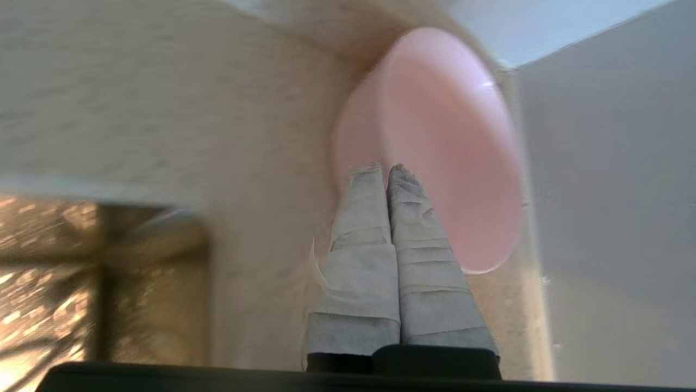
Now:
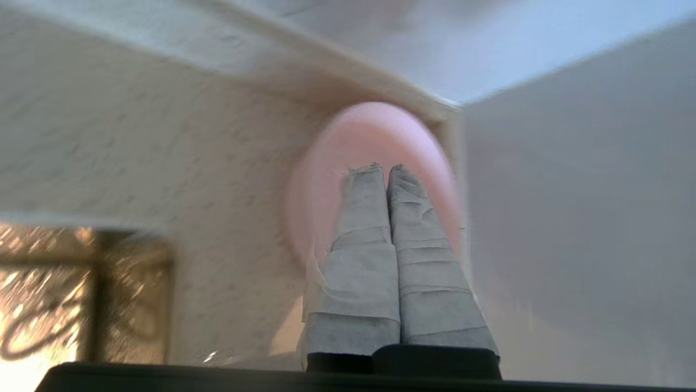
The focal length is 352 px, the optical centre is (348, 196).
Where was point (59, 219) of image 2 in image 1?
[75, 189]
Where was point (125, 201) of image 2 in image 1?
[153, 167]
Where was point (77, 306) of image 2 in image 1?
[80, 310]
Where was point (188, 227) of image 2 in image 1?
[229, 201]
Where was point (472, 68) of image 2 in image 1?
[542, 15]
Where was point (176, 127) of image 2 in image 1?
[209, 77]
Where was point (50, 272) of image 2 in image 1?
[49, 272]
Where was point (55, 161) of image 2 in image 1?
[63, 112]
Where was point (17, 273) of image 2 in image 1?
[12, 273]
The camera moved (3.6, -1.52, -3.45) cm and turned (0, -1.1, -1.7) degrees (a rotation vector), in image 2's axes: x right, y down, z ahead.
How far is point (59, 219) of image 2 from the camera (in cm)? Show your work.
Match in image 1: (75, 189)
Lens distortion: small
Without the rotation = (75, 189) rotated by (0, 1.1, 1.7) degrees = (86, 181)
Parallax in y = 181 − 219 = -38 px
Pixels from centre = 181 − 196 = -15 px
Depth = (focal length × move down − pixels from centre × move ahead) / parallax = (352 × (-1.52) − (-15) × (-3.45)) / (-38) = (-535.04 − 51.75) / (-38) = -586.79 / (-38) = 15.4 cm
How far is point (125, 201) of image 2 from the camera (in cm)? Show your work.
Match in image 1: (153, 167)
Lens distortion: small
Without the rotation = (153, 167) rotated by (0, 1.1, 1.7) degrees = (163, 162)
Parallax in y = 162 − 201 = -39 px
Pixels from centre = 162 − 196 = -34 px
Depth = (focal length × move down − pixels from centre × move ahead) / parallax = (352 × (-1.52) − (-34) × (-3.45)) / (-39) = (-535.04 − 117.3) / (-39) = -652.34 / (-39) = 16.7 cm
